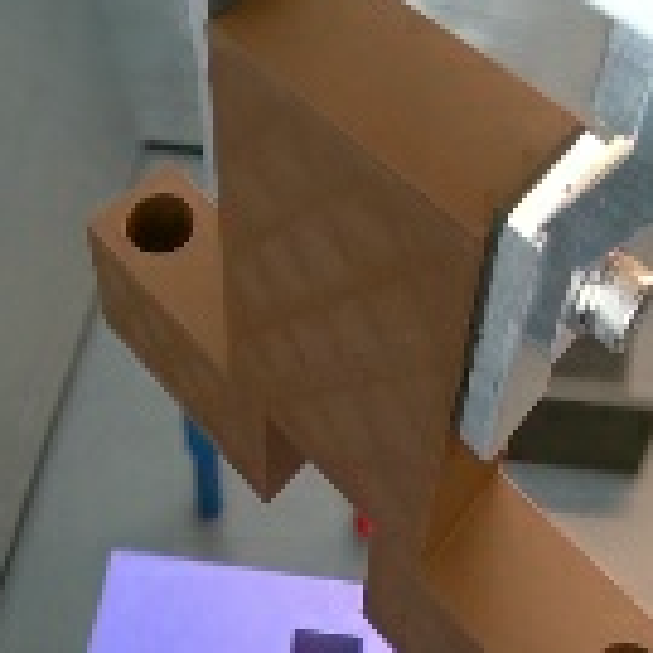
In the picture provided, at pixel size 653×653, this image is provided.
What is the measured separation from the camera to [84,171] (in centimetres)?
60.0

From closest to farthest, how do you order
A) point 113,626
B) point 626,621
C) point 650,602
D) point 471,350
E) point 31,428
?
point 471,350, point 626,621, point 113,626, point 650,602, point 31,428

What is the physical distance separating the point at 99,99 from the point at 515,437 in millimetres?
400

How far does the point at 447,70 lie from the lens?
137mm

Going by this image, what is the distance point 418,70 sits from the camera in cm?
13.7

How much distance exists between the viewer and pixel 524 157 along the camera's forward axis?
0.124 m

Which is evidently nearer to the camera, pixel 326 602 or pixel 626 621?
pixel 626 621

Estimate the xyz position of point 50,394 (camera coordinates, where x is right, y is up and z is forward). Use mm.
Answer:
(-185, -34, 504)

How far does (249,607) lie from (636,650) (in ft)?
0.787

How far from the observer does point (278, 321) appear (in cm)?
16.5

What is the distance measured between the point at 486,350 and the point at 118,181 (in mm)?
550

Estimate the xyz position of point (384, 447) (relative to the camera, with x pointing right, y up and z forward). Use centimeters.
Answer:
(1.2, -1.9, 15.4)

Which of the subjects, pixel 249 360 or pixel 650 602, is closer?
pixel 249 360

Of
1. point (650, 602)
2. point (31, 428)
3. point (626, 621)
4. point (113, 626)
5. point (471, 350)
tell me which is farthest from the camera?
point (31, 428)

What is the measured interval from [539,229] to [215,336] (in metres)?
0.111

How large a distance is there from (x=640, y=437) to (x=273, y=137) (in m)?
0.401

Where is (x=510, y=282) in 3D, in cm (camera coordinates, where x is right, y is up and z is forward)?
(2.8, 0.5, 11.5)

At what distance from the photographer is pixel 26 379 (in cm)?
49.1

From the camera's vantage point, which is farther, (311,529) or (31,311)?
(31,311)

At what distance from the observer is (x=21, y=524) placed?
456mm

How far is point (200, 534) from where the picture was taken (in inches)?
18.07

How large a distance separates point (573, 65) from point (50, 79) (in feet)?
1.403

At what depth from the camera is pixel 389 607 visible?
0.603ft
